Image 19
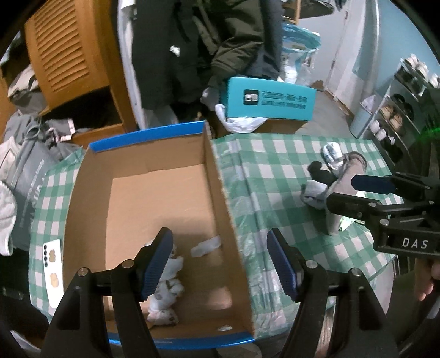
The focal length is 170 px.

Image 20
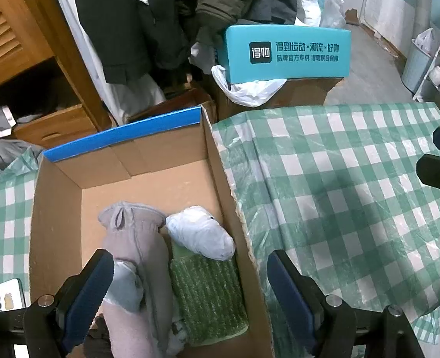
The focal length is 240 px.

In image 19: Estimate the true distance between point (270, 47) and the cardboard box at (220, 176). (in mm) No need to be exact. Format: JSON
{"result_mm": 495}

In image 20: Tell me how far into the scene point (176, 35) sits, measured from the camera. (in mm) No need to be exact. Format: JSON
{"result_mm": 462}

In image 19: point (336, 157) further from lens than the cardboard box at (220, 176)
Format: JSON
{"result": true}

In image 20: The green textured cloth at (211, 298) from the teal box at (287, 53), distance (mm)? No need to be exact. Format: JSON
{"result_mm": 510}

